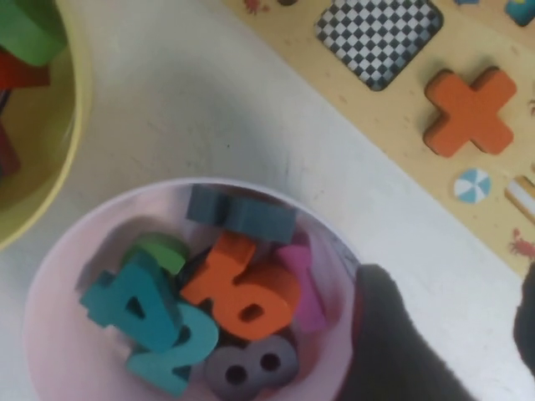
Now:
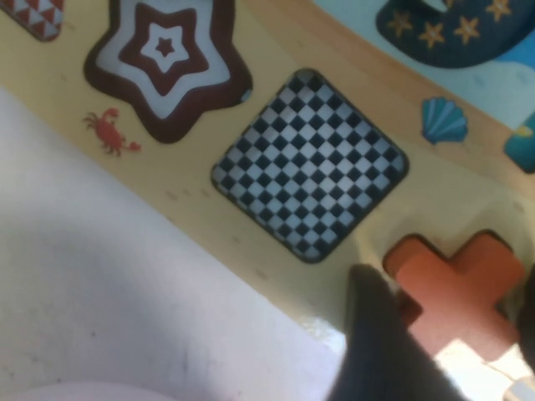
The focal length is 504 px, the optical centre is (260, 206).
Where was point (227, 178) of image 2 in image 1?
[322, 33]
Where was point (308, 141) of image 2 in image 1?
[376, 6]
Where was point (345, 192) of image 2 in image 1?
[400, 43]
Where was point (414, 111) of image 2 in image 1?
out of view
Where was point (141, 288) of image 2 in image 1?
[261, 114]
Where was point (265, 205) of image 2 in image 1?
[346, 53]
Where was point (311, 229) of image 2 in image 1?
[376, 70]
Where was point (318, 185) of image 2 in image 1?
[382, 37]
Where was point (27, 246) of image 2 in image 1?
[189, 83]
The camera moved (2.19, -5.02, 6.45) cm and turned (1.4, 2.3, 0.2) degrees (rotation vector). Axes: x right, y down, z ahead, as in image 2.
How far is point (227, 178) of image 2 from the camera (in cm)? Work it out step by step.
In image 1: (322, 33)
Lens distortion: small
With the camera's turn undone = (322, 33) rotated by (-1.4, -2.3, -0.2) degrees = (301, 47)
Parallax in y = 47 - 178 = -131 px
Pixels from centre = 47 - 206 = -159 px
Depth = (focal length * move down - pixels from centre * move ahead) / parallax = (504 * (-5.02) - (-159) * 6.45) / (-131) = (-2530.08 - (-1025.55)) / (-131) = -1504.53 / (-131) = 11.5 cm
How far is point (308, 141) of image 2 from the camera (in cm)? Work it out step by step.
In image 1: (376, 6)
Lens distortion: small
With the camera's turn undone = (376, 6) rotated by (-1.4, -2.3, -0.2) degrees = (353, 21)
Parallax in y = 21 - 141 = -120 px
Pixels from centre = 21 - 206 = -185 px
Depth = (focal length * move down - pixels from centre * move ahead) / parallax = (504 * (-5.02) - (-185) * 6.45) / (-120) = (-2530.08 - (-1193.25)) / (-120) = -1336.83 / (-120) = 11.1 cm
